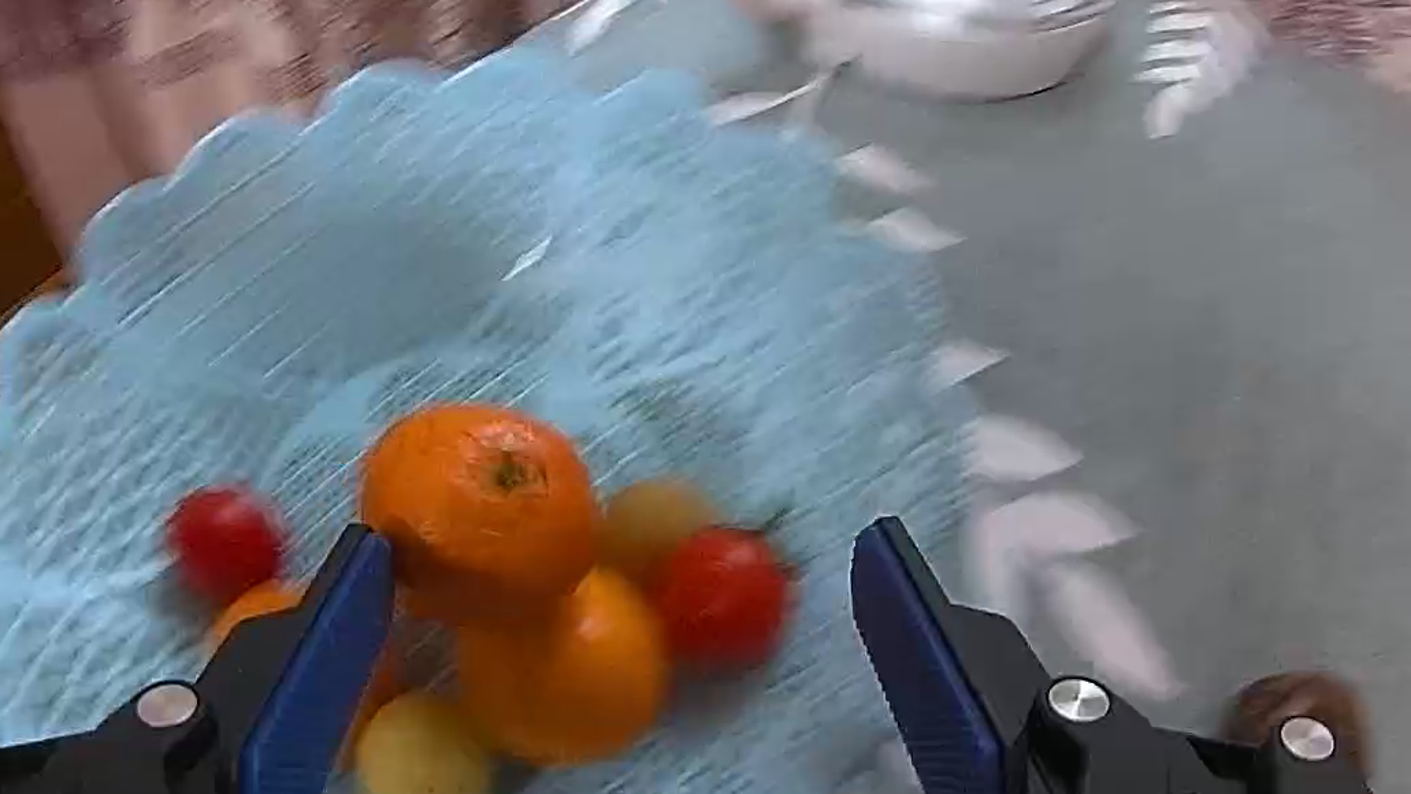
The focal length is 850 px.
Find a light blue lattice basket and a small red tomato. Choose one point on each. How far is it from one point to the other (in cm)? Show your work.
Light blue lattice basket: pixel (637, 274), depth ~ 22.3 cm
Small red tomato: pixel (720, 596), depth ~ 14.8 cm
Difference in the image plane ~ 6.4 cm
Depth difference = 22.3 - 14.8 = 7.5 cm
Total distance = sqrt(difference in the image plane**2 + depth difference**2) = sqrt(6.4**2 + 7.5**2) = 9.9 cm
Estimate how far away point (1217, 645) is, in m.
0.150
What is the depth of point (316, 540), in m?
0.192
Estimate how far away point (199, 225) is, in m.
0.210
